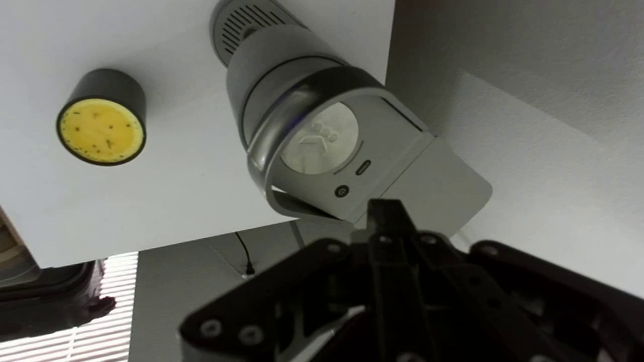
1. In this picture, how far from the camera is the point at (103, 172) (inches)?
21.5in.
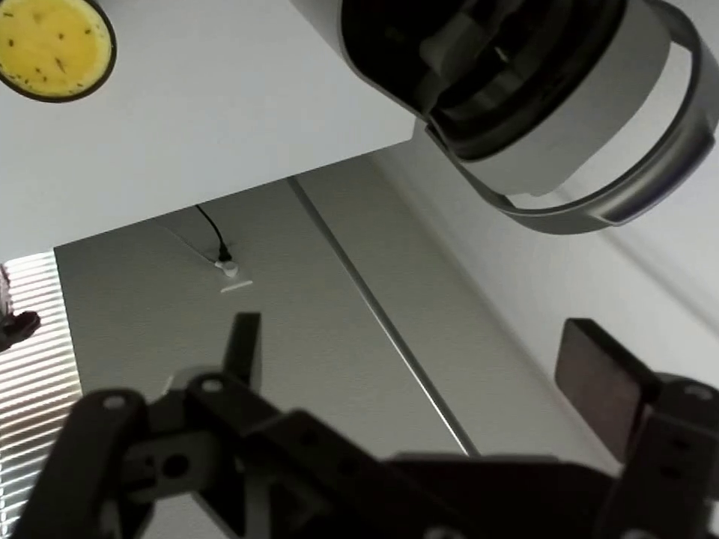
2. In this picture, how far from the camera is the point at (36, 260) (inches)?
43.5in.
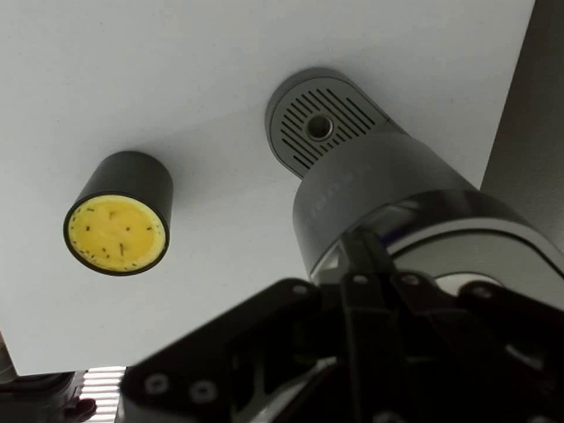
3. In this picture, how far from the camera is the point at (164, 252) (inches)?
15.6in.
